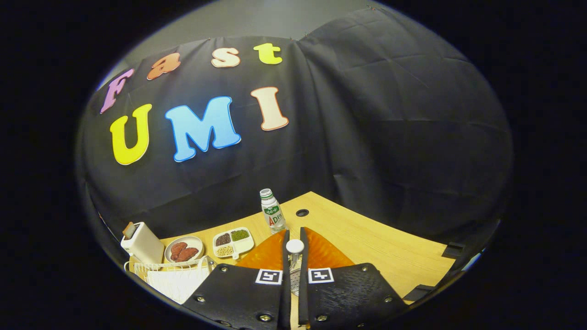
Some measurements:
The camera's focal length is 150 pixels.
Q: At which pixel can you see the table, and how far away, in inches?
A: (367, 239), 14.4 inches
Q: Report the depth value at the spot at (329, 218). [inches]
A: 20.0 inches
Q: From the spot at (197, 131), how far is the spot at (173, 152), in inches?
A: 6.6 inches
